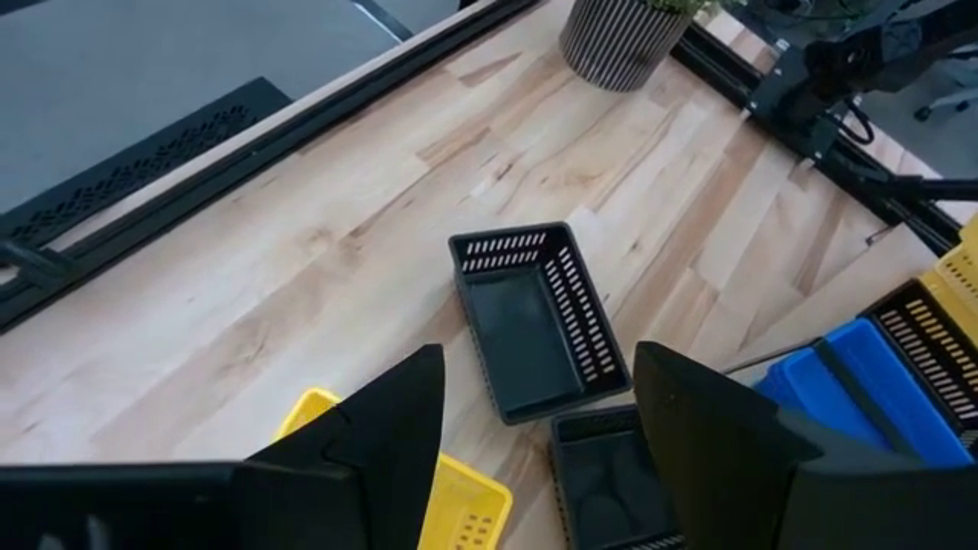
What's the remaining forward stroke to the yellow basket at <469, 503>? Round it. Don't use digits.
eighteen centimetres
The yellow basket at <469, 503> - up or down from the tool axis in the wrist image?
down
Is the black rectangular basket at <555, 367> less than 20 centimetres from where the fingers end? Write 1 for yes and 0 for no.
0
